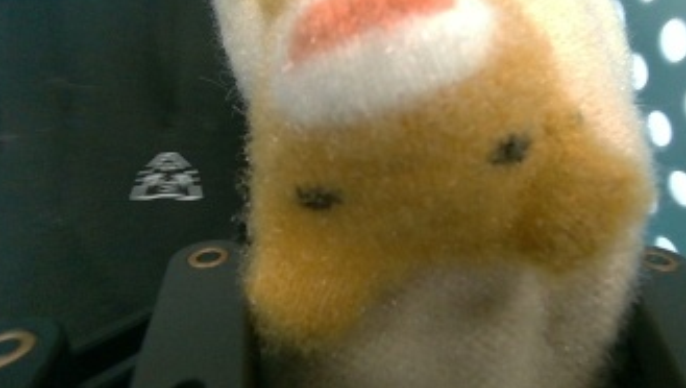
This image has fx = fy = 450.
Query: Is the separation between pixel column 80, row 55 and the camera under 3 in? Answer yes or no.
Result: no
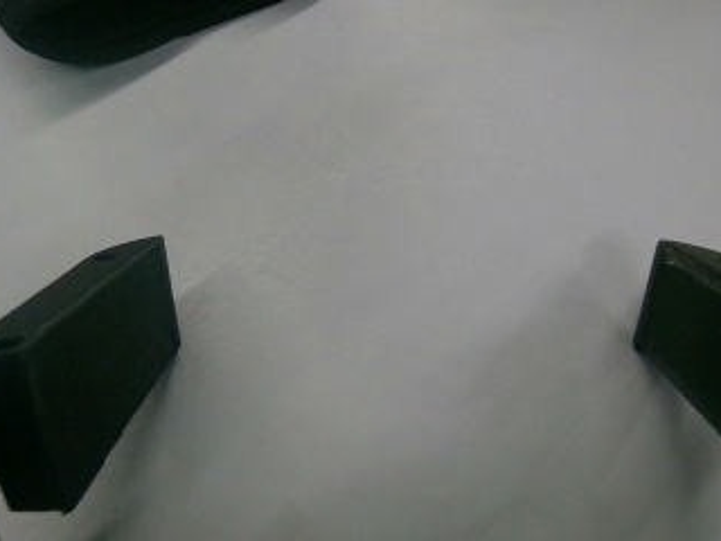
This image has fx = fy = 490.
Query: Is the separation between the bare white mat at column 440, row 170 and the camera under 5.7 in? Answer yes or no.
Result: yes
